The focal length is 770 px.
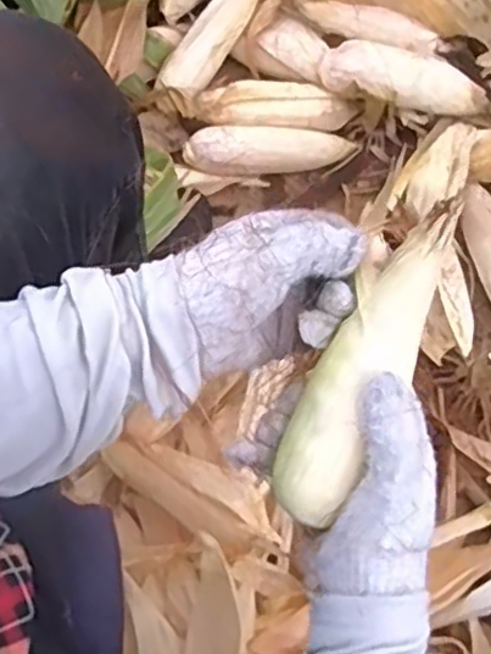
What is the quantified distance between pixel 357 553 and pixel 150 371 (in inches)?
5.58

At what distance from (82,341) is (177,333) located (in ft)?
0.157

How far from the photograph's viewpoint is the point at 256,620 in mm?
658

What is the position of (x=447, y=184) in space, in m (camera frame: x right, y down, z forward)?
(0.234, -0.163, 0.865)

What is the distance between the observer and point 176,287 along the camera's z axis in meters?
0.408

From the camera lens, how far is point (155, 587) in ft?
2.258

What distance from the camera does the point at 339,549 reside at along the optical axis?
0.412 meters

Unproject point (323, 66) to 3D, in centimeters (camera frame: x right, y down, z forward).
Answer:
(9.3, -31.3, 89.8)

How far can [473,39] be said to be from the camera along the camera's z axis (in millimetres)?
899

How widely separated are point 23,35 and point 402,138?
584 millimetres

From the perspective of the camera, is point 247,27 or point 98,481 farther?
point 247,27

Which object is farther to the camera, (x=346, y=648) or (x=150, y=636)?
(x=150, y=636)

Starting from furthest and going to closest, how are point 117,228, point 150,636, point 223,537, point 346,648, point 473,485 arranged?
point 473,485 > point 223,537 > point 150,636 > point 117,228 > point 346,648

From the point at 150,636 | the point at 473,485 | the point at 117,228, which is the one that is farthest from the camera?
the point at 473,485

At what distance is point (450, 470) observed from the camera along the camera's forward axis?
2.740ft

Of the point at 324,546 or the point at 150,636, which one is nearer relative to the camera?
the point at 324,546

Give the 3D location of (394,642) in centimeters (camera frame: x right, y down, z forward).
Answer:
(7.4, 15.5, 39.5)

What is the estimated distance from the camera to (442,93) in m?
0.883

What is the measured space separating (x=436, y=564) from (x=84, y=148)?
548 millimetres

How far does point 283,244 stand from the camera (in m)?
0.410

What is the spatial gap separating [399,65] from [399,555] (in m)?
0.652

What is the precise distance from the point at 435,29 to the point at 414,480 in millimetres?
693

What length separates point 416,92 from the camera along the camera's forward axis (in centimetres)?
88.0
